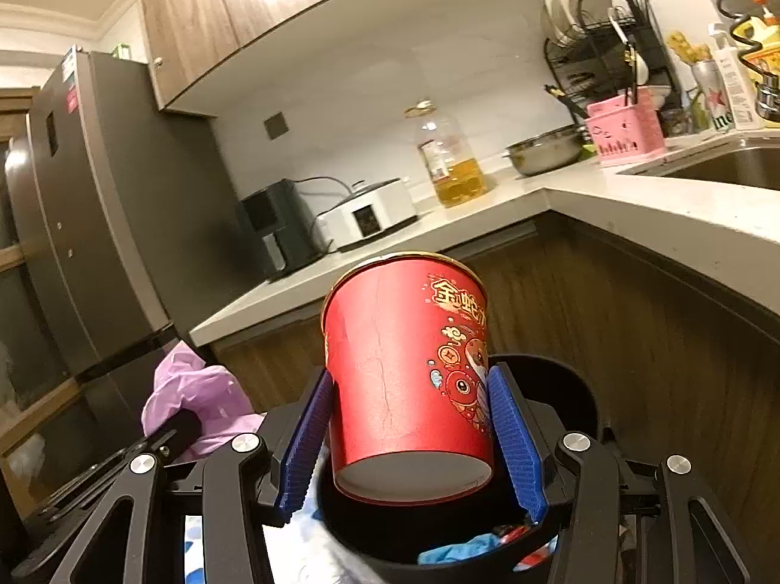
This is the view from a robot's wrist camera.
Could a parallel gripper set to 0.03m close around the red paper cup? Answer yes or no.

no

Which has the larger depth value, the red paper cup or the fridge?

fridge

What's the straight distance from the fridge at (136, 246) over to the red paper cup at (402, 322), in meters?

0.989

